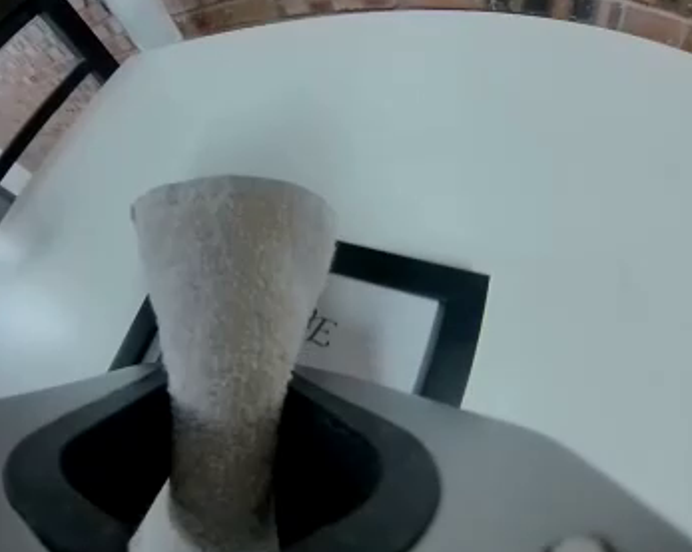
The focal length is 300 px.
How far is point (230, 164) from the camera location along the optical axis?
17.7 cm

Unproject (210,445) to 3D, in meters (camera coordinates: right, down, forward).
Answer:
(-0.035, 0.051, 0.077)

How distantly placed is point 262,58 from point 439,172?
19.6cm

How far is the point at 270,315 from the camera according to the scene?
78mm

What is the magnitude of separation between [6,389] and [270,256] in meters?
0.250

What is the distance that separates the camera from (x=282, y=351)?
0.083 metres

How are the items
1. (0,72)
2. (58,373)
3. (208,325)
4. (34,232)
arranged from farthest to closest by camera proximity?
1. (0,72)
2. (34,232)
3. (58,373)
4. (208,325)

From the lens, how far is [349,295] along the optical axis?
0.138 metres

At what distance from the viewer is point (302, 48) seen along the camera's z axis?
21.7cm

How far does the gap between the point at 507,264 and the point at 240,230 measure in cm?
11.8

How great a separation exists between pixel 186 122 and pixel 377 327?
218 mm

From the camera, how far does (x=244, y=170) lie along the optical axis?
17.3cm

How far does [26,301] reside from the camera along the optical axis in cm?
15.5

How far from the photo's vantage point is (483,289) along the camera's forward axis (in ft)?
0.424

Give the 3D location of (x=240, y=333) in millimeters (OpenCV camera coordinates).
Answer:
(-26, 16, 75)

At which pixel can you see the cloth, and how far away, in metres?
(222,297), 0.072 metres

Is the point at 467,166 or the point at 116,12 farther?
the point at 116,12

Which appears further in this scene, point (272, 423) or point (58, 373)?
point (58, 373)
